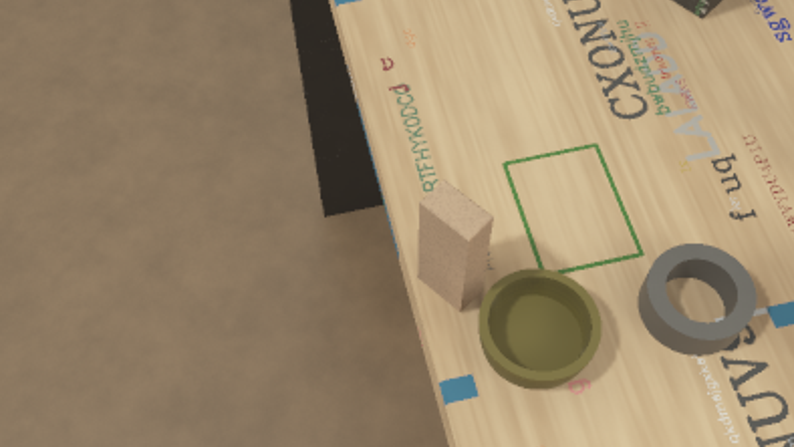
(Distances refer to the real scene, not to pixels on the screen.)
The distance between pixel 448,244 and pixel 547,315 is 72mm.
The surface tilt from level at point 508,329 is 0 deg.
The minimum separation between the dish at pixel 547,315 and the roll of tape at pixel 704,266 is 24mm.
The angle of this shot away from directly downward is 30 deg.
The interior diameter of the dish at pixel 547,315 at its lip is 46mm.
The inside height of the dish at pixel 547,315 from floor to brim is 16mm.
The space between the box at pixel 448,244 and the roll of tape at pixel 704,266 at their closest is 74mm.
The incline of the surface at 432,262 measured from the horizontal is 90 deg.
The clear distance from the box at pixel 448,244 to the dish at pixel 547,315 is 6mm.
